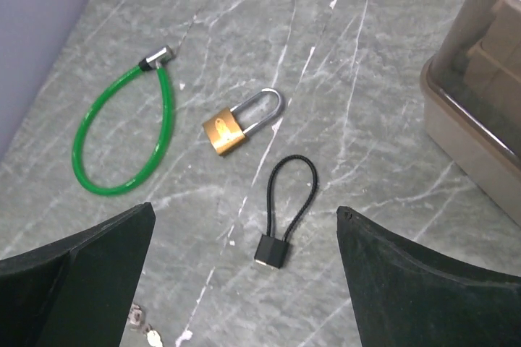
The lateral shift required before the jaws line up with the brass padlock located at (226,134) is 0.033 meters to the left.
The approach depth from the fingertips to the brass padlock located at (226,134) is about 0.232 meters.
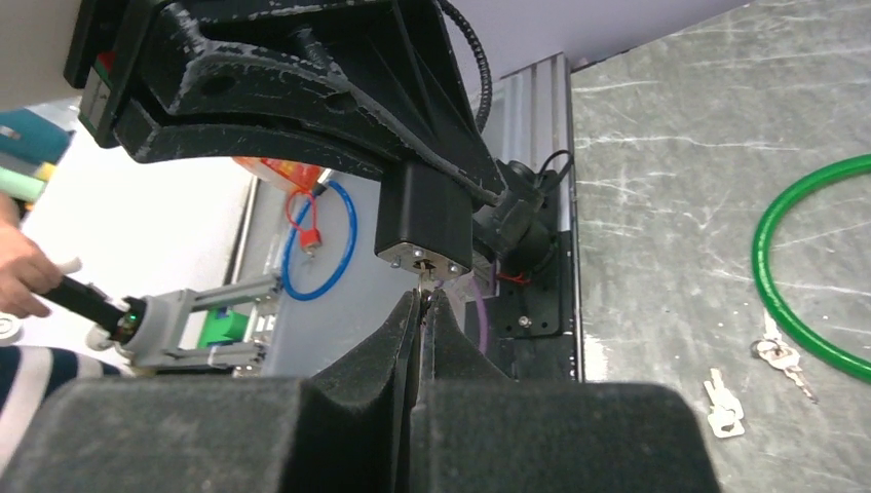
The lateral shift required before the jaws line up with the key located at (782,356) is 0.264 meters to the right.
The approach depth from the fingertips to the key located at (782,356) is about 0.071 meters.
